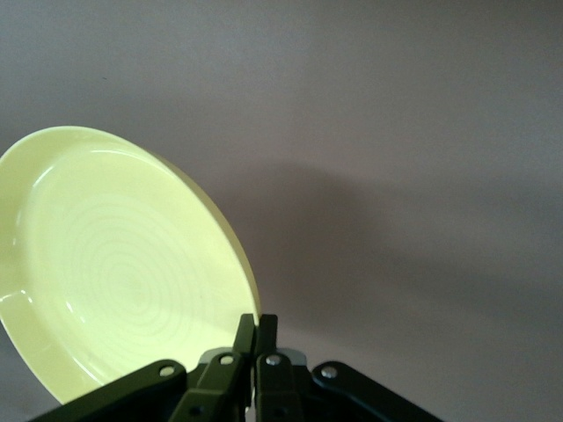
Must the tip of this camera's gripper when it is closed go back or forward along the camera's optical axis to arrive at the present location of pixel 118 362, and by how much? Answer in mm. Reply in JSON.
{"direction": "forward", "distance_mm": 52}

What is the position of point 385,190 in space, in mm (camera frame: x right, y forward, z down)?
(98, 329, -21)

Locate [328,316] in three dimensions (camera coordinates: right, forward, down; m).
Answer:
(0.049, 0.375, 0.114)

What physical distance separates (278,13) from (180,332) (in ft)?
0.93

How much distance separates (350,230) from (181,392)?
263mm

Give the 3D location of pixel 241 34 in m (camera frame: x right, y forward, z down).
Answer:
(-0.041, 0.324, -0.170)

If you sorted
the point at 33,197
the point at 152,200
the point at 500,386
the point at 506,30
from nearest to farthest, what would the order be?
the point at 152,200 < the point at 33,197 < the point at 506,30 < the point at 500,386

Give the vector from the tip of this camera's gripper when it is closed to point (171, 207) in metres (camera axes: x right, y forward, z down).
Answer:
(-0.045, 0.006, -0.062)

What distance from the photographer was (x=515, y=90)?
0.928 feet

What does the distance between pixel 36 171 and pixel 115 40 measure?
0.24 meters

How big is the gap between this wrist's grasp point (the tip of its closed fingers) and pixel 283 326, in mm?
239

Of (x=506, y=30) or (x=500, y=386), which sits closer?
(x=506, y=30)

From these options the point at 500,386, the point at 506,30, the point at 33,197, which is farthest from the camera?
the point at 500,386

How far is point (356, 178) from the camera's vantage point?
332 mm

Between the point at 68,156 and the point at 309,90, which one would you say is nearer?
the point at 68,156

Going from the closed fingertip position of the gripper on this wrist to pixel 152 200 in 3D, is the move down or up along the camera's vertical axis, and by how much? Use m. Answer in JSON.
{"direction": "up", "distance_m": 0.066}

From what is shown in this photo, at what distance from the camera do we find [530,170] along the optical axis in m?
0.29

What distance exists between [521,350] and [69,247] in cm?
40.5

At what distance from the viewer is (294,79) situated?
323 mm

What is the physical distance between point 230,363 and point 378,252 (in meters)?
0.26

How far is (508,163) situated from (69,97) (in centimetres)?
46.1

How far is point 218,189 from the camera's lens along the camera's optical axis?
0.37 meters

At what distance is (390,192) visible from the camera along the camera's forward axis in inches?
12.91

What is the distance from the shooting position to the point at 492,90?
0.941ft

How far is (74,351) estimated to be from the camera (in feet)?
0.72

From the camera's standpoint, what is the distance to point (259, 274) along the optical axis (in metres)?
0.38

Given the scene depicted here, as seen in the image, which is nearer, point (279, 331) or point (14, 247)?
point (14, 247)
